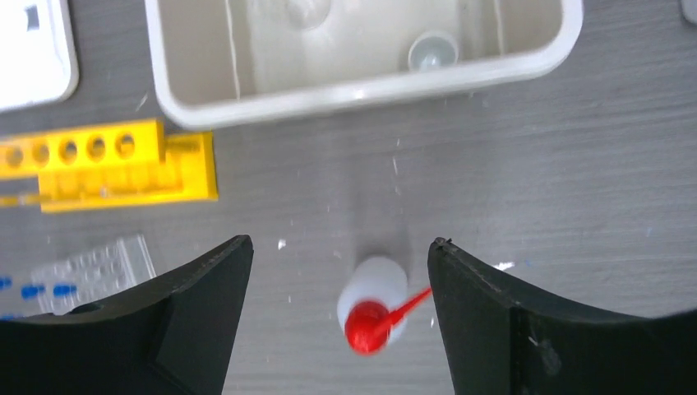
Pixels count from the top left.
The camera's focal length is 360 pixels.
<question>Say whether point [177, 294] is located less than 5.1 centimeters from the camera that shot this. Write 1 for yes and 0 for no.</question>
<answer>0</answer>
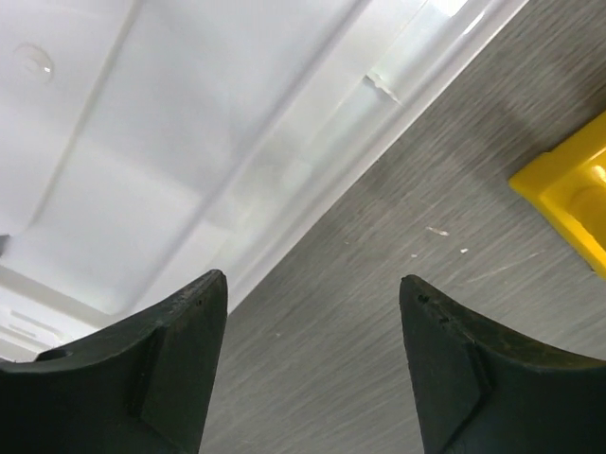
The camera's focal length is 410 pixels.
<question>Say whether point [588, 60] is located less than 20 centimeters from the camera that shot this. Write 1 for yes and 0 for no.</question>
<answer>1</answer>
